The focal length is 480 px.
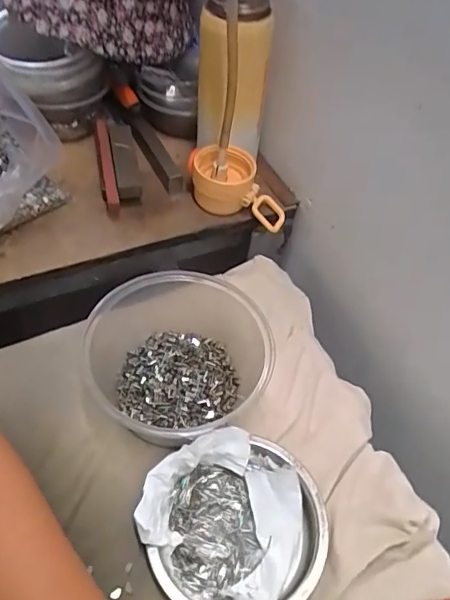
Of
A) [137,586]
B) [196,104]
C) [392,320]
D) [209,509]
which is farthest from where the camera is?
[196,104]

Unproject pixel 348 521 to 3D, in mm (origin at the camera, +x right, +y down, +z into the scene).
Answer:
(92, 165, 360)

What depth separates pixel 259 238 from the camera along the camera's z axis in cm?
55.1

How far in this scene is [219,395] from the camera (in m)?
0.402

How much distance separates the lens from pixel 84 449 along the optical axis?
14.86 inches

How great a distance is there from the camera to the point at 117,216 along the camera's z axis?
49.2cm

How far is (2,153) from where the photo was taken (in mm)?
486

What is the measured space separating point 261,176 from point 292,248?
10.4 centimetres

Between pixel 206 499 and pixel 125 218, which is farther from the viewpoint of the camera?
pixel 125 218

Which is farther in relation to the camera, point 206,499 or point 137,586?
point 206,499

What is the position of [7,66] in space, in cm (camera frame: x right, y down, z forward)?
(-22.4, -24.1, 48.5)

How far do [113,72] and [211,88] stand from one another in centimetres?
13.2

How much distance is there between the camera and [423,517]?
0.355 meters

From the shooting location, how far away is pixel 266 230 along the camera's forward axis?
522 millimetres

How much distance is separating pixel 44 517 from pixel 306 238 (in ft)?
1.348

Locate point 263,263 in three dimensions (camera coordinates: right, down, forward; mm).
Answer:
(42, -41, 522)

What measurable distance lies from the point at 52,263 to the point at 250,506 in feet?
0.915

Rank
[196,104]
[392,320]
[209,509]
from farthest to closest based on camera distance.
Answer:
[196,104], [392,320], [209,509]

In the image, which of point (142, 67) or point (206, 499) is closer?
point (206, 499)

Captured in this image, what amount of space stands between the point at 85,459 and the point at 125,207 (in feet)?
0.850

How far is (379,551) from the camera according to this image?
34.3 centimetres

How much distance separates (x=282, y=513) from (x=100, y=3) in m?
0.492

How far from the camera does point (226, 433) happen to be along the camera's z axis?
1.198 ft
